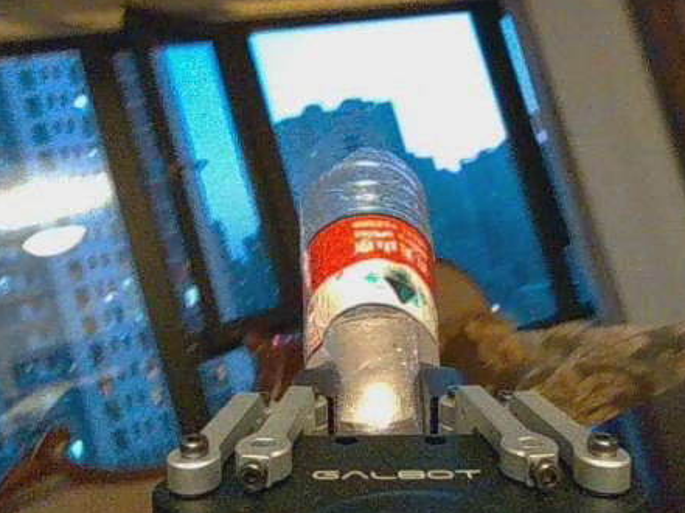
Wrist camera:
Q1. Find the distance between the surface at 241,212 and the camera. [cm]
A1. 229.8 cm

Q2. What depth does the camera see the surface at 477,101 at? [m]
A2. 2.839 m

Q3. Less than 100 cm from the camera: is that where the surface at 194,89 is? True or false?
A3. False

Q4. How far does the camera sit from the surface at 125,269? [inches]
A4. 84.0 in

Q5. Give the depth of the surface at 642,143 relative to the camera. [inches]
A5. 83.7 in

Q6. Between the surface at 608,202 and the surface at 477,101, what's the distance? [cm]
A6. 81.9 cm

